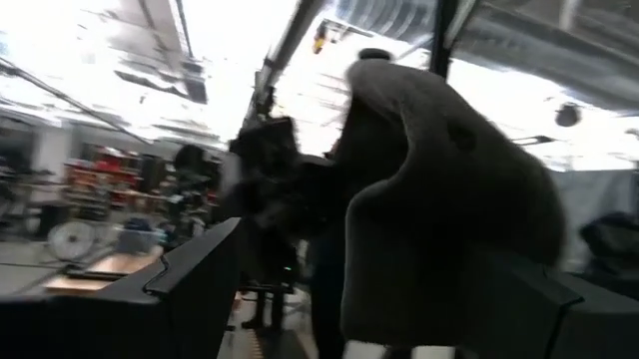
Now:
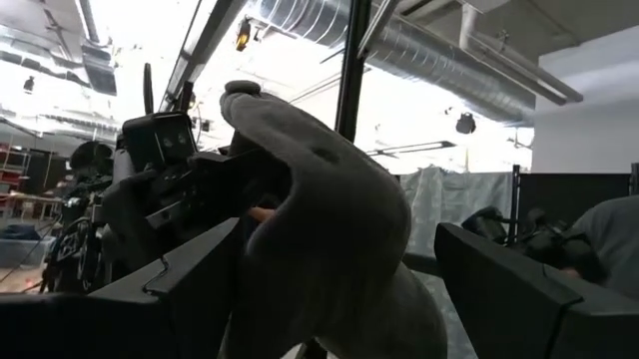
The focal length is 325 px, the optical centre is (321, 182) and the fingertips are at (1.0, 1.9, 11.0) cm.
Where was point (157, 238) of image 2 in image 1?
[262, 238]
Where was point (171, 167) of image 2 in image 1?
[277, 171]
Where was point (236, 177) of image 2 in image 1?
[339, 180]
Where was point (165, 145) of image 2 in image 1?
[272, 150]
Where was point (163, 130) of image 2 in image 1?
[270, 136]
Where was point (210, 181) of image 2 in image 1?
[314, 185]
